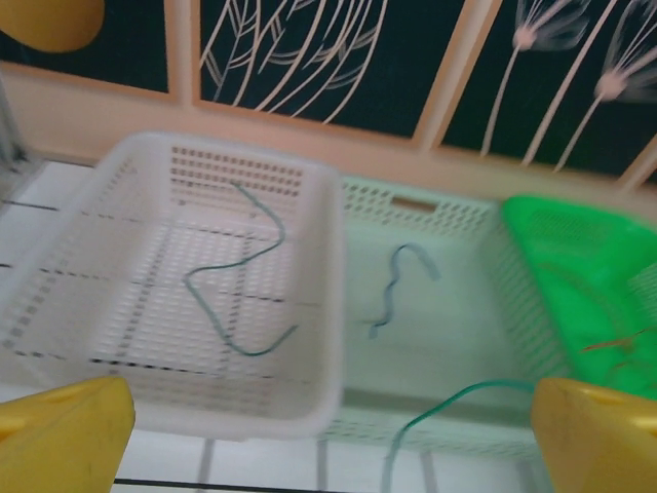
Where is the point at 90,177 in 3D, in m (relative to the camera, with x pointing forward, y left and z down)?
(0.408, 0.238, -0.072)

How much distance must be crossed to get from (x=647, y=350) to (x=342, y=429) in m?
0.452

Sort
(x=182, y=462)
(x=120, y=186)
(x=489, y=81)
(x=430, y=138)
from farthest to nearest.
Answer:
(x=430, y=138) → (x=489, y=81) → (x=120, y=186) → (x=182, y=462)

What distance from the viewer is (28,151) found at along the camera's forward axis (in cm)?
60.1

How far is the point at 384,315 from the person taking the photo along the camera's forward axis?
1.607 feet

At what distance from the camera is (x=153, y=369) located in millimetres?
383

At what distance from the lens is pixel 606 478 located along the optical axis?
71mm

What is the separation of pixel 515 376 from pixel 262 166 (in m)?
0.392

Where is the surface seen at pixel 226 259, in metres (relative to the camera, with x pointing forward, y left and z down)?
(0.503, 0.124, 0.013)

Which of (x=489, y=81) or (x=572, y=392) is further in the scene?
(x=489, y=81)

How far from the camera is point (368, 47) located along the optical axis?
20.16 inches

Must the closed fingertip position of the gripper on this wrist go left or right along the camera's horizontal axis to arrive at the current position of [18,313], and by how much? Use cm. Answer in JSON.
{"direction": "left", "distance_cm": 24.1}

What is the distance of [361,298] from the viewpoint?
50.2cm

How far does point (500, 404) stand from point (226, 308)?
12.40 inches

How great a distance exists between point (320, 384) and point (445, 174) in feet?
1.453

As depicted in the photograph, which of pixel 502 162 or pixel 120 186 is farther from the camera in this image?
pixel 502 162

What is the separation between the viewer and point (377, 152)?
0.613m

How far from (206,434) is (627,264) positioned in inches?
25.17

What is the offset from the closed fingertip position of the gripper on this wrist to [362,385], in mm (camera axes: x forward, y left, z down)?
(323, -36, 106)

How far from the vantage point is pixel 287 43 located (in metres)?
0.509

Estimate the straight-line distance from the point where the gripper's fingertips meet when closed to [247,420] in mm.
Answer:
199

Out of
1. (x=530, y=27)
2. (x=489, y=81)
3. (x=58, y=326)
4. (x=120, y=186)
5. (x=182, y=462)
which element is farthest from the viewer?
(x=489, y=81)

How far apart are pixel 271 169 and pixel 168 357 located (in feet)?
0.830

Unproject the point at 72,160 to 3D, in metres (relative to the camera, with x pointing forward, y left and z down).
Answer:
(0.600, 0.379, -0.131)

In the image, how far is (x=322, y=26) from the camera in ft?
1.623

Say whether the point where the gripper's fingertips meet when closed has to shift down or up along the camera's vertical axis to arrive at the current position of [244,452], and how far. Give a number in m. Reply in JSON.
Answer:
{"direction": "down", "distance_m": 0.143}
